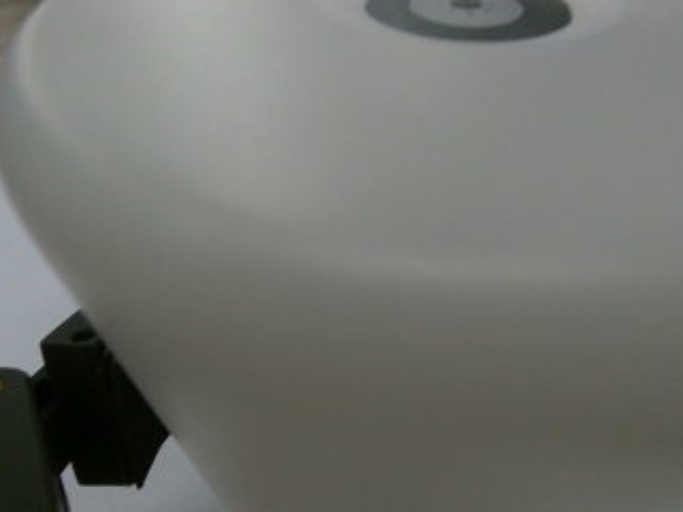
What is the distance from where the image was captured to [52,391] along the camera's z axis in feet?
0.185

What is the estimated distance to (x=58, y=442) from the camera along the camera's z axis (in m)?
0.054

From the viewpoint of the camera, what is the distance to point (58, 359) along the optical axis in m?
0.055

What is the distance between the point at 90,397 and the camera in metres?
0.056

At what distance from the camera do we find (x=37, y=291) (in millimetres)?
182

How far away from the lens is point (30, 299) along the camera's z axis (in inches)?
7.04
